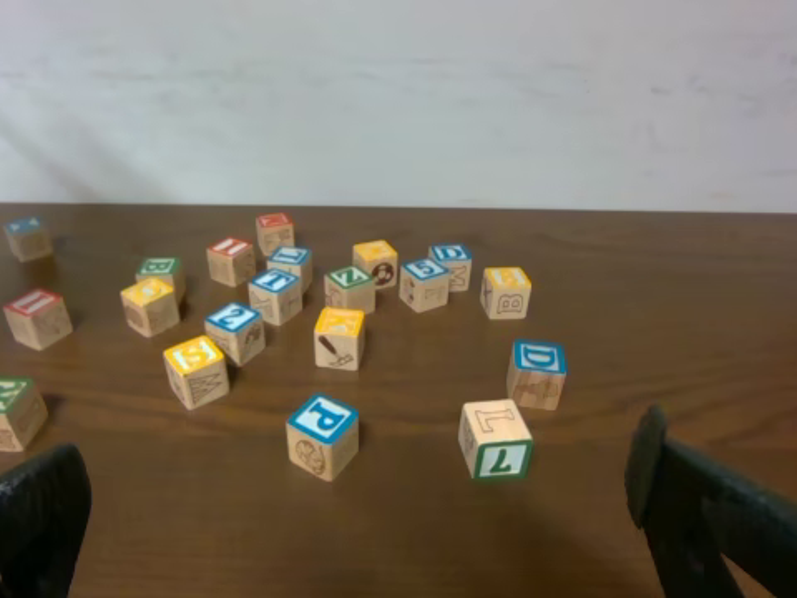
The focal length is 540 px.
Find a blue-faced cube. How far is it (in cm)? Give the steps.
Location: (322, 424)
Endpoints: (288, 419), (355, 452)
Apparent size = sqrt((355 - 288)**2 + (452 - 419)**2) = 75 px
True size ~ 4.2 cm
Depth = focal length * true size / apparent size = 540 * 4.2 / 75 = 30.2 cm
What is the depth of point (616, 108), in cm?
55.1
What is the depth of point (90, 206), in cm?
61.8
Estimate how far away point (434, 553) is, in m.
0.26
